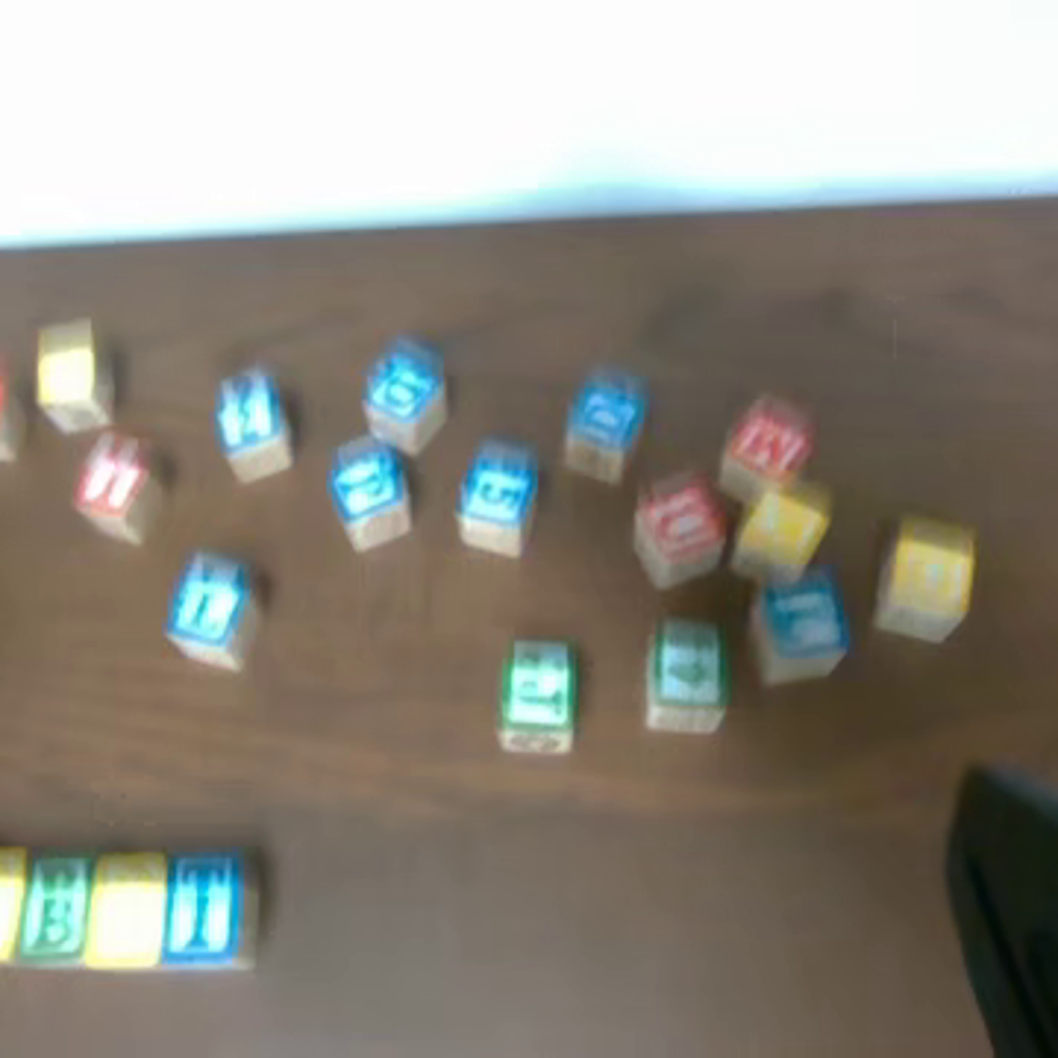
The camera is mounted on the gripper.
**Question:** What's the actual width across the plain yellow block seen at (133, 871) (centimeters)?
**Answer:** 3.0 centimeters

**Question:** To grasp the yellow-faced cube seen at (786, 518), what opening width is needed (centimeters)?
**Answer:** 3.4 centimeters

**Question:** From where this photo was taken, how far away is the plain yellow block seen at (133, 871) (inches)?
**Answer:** 15.2 inches

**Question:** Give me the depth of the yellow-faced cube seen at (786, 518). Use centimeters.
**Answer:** 42.5 centimeters

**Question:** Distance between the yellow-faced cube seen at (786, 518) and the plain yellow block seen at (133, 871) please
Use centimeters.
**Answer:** 31.6 centimeters

